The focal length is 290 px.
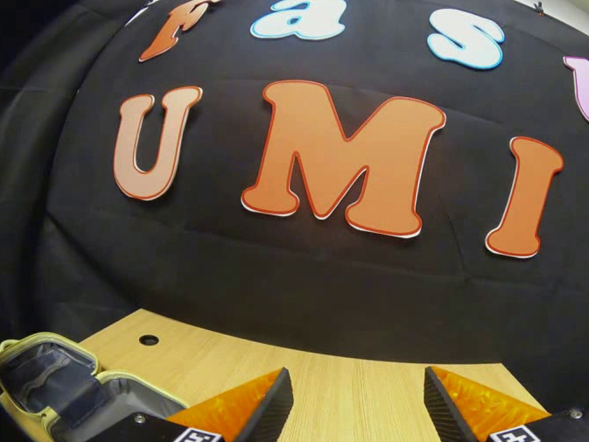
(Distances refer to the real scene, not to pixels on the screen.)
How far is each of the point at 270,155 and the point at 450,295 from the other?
0.500 metres

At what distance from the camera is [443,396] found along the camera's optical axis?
0.289ft

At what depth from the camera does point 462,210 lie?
0.474 metres

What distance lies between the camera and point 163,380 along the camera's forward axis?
0.435 metres

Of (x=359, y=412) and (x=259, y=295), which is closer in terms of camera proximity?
(x=359, y=412)

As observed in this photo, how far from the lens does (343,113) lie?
496mm

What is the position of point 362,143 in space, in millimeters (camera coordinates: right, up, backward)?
(121, 167, -494)

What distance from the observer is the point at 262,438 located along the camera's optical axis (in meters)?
0.083

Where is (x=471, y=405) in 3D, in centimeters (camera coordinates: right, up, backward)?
(6.9, -8.7, -7.4)

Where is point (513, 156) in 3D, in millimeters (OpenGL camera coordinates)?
(431, 168, -429)

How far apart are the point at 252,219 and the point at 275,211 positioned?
53 millimetres

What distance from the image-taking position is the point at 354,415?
1.299 ft

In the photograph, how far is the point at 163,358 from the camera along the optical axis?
0.508 meters

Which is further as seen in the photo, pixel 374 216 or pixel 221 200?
pixel 221 200

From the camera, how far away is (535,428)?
3.9 centimetres

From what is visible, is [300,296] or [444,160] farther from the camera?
[300,296]

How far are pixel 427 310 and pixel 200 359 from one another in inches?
20.71

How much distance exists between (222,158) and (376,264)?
40.1 cm

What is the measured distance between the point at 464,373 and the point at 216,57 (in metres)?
1.074

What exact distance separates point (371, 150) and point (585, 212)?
1.819 feet

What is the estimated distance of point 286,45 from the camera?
1.673 feet
